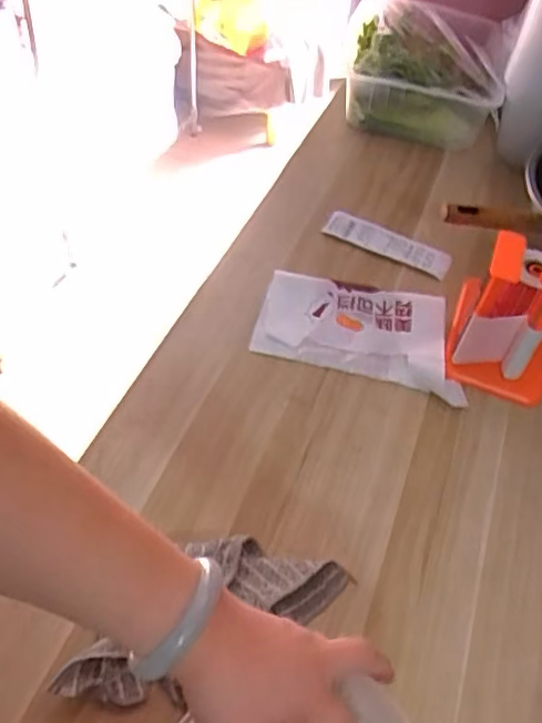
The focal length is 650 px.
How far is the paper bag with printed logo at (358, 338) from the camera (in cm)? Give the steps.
Edges: (250, 337), (465, 397)
True span ≈ 26.3 cm
Span in pixels = √((465 − 250)² + (397 − 337)²) = 223 px
Depth = focal length × true span / span in pixels = 650 × 26.3 / 223 = 76.7 cm
